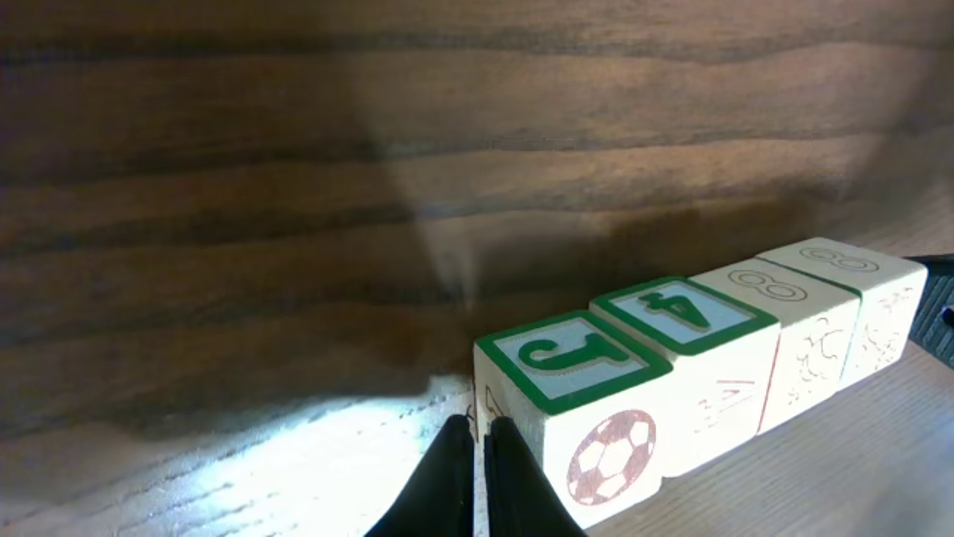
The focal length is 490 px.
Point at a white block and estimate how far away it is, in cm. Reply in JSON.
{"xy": [886, 278], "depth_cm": 11.9}
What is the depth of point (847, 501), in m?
0.246
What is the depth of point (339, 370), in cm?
9.3
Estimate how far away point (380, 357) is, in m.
0.096
